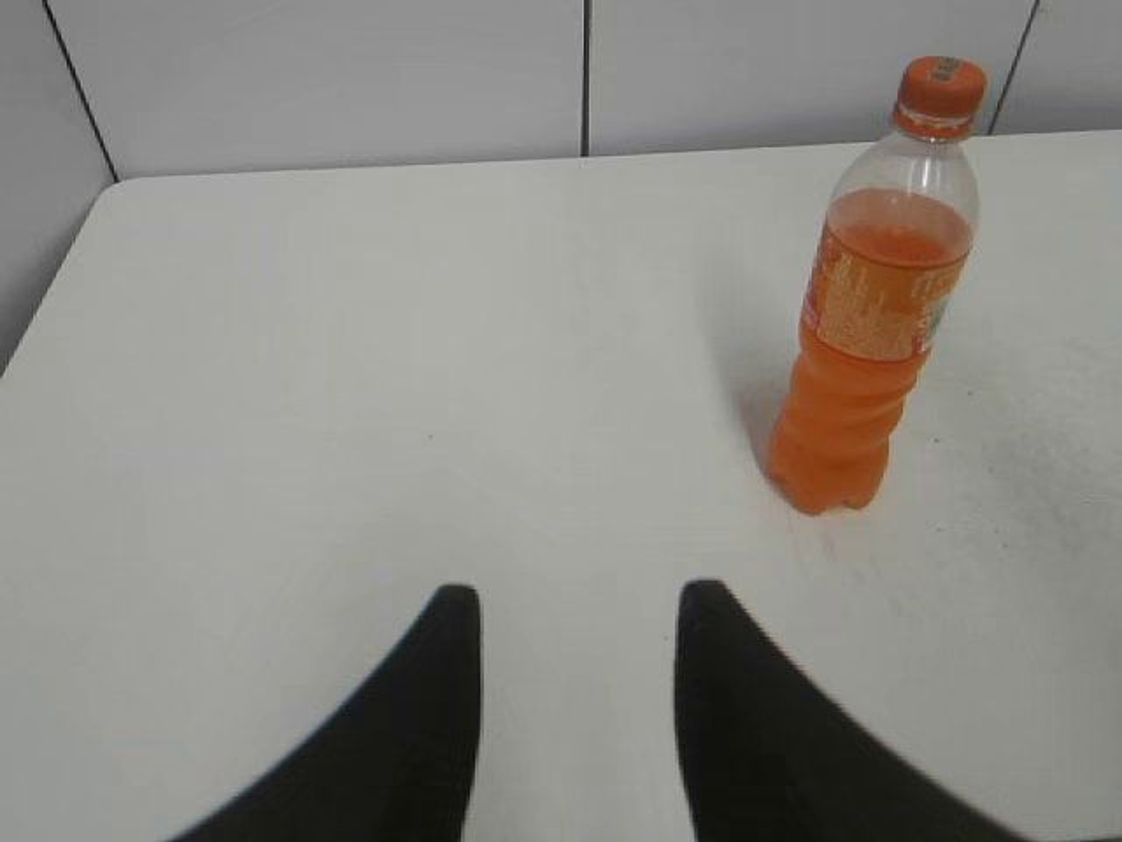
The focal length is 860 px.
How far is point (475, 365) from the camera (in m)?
0.55
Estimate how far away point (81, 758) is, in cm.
36.6
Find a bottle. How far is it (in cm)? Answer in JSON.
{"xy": [868, 335], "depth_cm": 38.2}
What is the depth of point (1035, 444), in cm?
49.6
